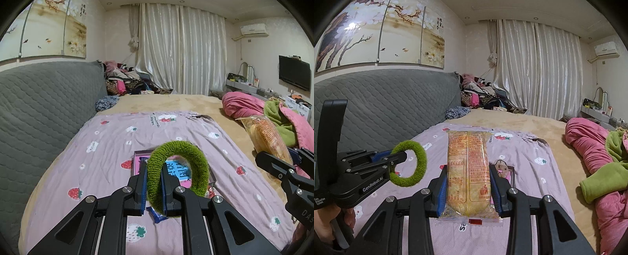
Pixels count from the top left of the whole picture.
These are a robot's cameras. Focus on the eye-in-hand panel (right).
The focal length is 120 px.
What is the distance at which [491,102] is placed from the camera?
194.4 centimetres

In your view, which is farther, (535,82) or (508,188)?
(535,82)

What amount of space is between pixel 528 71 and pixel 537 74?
0.208 meters

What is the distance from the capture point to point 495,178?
89 millimetres

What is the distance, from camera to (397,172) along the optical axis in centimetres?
50.5

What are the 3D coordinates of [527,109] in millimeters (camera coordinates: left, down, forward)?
(-1296, -619, 2415)

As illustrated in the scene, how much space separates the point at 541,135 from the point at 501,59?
2.070 metres

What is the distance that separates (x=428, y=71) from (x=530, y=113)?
6.704 feet

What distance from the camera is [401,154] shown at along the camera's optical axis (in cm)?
17.5

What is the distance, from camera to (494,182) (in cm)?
8.7

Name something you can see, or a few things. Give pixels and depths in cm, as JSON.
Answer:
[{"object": "yellow snack packet", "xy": [468, 167], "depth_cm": 9.9}]

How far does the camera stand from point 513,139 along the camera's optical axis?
2.720 ft

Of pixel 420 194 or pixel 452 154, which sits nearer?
pixel 420 194

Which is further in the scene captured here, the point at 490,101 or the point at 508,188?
the point at 490,101

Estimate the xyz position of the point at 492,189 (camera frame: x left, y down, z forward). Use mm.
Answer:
(-18, 39, 84)

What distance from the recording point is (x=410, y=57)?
993mm

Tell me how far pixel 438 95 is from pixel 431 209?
136.5 centimetres

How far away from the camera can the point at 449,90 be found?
1496mm
